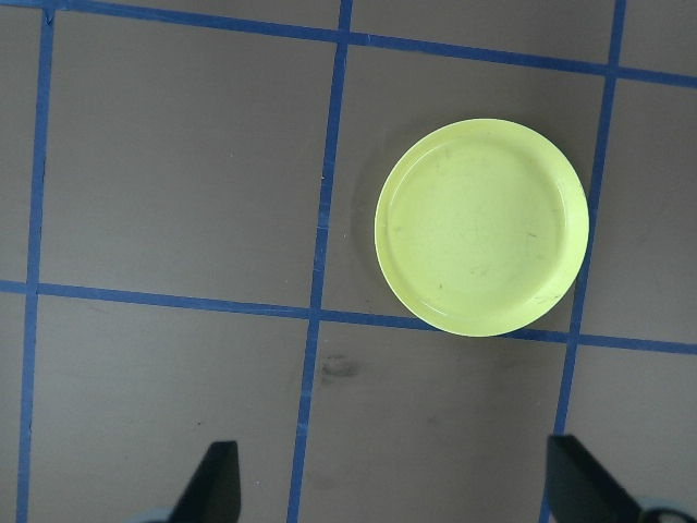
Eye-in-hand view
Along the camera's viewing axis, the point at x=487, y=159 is 43.8cm out.
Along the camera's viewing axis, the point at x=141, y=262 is 43.8cm out.
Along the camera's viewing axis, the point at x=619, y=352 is 46.9cm out.
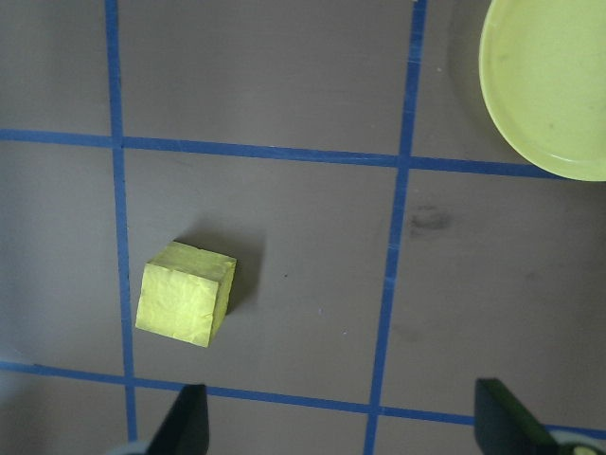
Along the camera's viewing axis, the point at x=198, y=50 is 35.4cm out.
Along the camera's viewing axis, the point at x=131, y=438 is 46.5cm out.
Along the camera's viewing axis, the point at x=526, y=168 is 35.3cm out.
